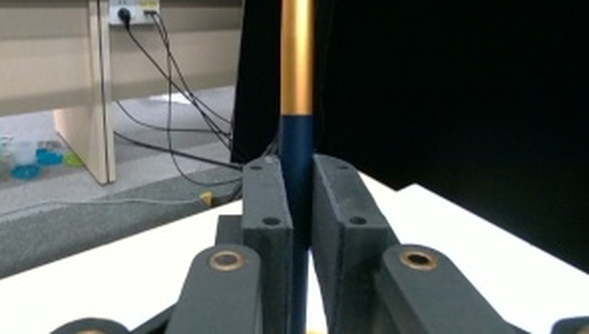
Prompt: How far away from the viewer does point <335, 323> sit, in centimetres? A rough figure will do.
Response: About 8 cm from the camera.

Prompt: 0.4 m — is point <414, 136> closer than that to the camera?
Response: no

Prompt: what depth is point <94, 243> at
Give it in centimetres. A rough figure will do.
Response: About 130 cm.

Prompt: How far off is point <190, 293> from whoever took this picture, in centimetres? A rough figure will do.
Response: Approximately 6 cm.

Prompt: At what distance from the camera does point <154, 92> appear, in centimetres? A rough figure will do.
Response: Roughly 155 cm from the viewpoint.

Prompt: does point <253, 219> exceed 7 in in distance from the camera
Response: no

